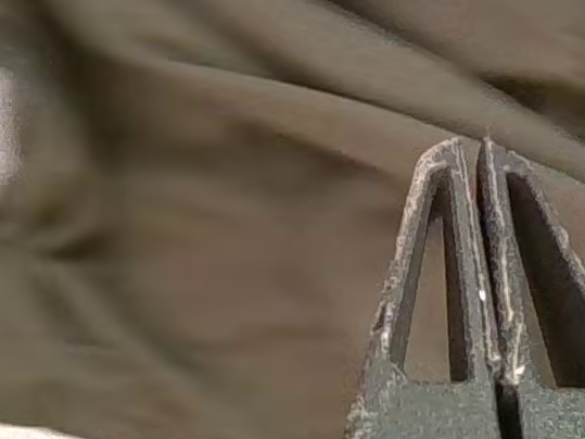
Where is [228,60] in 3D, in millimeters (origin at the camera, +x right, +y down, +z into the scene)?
(-20, -50, 221)

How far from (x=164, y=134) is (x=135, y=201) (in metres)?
0.026

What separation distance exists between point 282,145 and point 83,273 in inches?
3.21

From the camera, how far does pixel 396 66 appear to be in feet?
0.714

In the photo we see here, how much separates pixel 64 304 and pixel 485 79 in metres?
0.160

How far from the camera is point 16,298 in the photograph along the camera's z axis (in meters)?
0.256

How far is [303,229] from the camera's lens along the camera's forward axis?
0.235 metres

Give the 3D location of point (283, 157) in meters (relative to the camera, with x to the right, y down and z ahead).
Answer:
(-0.002, -0.020, 0.226)

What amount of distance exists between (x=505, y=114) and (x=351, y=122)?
0.050 m

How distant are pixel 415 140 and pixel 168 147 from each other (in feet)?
0.259

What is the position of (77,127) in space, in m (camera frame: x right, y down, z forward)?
(-0.067, -0.030, 0.233)

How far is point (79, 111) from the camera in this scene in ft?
0.760

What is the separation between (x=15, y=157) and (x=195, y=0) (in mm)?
77

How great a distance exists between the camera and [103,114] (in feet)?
0.758

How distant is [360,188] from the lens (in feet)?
0.730

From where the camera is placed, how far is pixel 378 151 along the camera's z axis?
213mm

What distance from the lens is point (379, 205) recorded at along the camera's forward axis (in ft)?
0.732

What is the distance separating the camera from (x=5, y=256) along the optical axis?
0.254m
